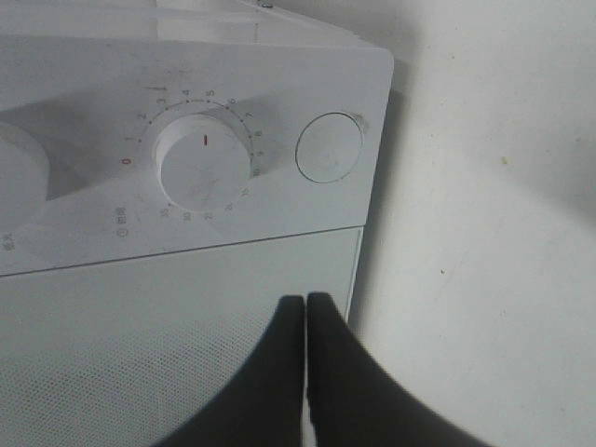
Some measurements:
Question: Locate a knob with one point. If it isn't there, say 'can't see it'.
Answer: (203,168)

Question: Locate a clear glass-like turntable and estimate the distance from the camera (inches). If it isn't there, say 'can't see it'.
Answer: can't see it

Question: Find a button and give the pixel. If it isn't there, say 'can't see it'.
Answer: (327,146)

